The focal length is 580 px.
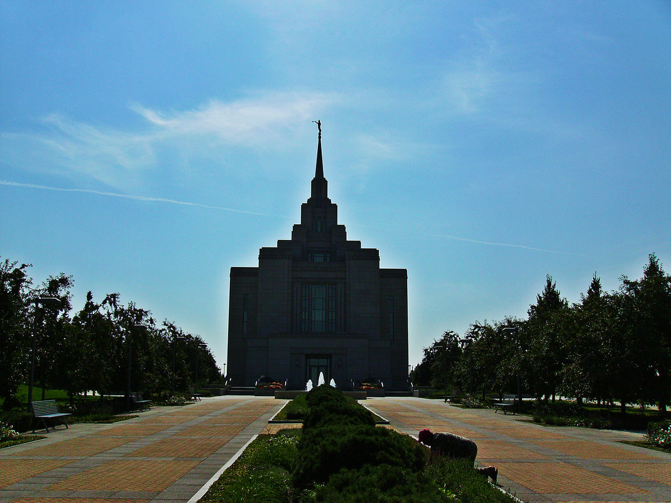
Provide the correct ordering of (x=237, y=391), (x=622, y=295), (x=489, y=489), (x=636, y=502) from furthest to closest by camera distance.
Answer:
(x=237, y=391) → (x=622, y=295) → (x=636, y=502) → (x=489, y=489)

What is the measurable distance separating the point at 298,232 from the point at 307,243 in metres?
2.24

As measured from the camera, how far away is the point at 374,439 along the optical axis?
8391 millimetres

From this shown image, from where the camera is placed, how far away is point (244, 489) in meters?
9.12

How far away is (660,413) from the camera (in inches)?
1157

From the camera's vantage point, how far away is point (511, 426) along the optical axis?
2305cm

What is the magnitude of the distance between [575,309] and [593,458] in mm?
16635

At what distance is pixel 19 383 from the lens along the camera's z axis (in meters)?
21.7

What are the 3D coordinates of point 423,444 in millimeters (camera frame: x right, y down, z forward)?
(1812, 3960, 11914)

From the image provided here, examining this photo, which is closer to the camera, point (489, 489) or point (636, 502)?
point (489, 489)

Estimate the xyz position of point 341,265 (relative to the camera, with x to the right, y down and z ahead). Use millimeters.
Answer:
(732, 1695, 71188)

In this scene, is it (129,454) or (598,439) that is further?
(598,439)

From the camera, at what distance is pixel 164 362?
130 feet

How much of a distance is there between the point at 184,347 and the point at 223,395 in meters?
6.00

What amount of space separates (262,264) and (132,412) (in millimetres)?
42998

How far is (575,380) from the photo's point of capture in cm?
2497

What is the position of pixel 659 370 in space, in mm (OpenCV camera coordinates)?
(12774, 4683, 22891)

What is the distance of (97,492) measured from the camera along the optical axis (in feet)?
33.1

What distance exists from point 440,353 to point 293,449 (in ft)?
207

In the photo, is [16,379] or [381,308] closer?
[16,379]

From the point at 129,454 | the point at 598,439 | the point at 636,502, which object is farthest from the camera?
the point at 598,439

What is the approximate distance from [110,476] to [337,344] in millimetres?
53761

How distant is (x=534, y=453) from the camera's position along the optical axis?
15445mm
